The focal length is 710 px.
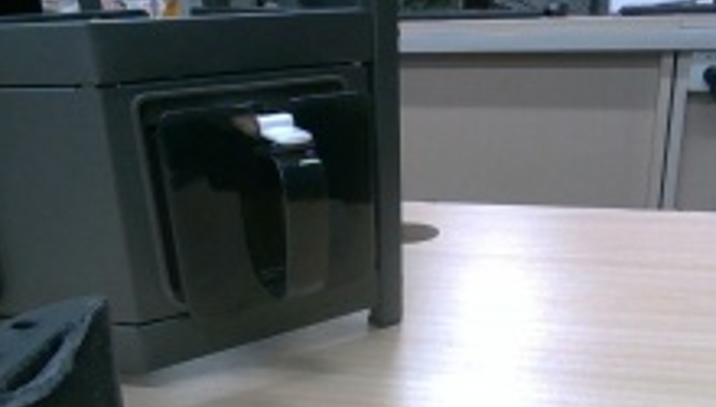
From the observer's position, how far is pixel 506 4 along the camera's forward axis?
6.213ft

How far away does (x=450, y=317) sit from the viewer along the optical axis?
0.322m

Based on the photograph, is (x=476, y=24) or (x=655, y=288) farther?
(x=476, y=24)

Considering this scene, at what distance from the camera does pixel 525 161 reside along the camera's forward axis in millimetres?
1651

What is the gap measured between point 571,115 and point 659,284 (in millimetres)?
1296

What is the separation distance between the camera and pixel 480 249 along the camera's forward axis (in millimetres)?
418

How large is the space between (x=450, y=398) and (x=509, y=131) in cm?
145.5

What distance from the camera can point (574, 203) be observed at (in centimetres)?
162.9

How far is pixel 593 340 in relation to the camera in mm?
290

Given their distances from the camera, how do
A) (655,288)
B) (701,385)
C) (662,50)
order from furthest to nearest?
(662,50) → (655,288) → (701,385)

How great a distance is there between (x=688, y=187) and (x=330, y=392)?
1.473 meters

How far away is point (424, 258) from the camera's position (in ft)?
1.323

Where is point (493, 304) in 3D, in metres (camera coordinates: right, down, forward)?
(0.065, 0.049, 0.334)

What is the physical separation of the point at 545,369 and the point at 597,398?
2.7 centimetres

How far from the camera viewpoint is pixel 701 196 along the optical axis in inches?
60.05

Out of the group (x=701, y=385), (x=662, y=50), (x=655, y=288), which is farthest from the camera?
(x=662, y=50)

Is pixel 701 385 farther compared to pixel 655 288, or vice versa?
pixel 655 288

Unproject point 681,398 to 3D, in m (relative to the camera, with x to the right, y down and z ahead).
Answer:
(0.116, 0.069, 0.241)

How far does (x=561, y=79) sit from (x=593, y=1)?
0.398 meters

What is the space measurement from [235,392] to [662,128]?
1.432m

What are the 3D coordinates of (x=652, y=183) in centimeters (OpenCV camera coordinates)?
(64.8, -4.2, 153.3)

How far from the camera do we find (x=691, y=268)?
0.372 meters

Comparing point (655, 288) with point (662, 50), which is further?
point (662, 50)
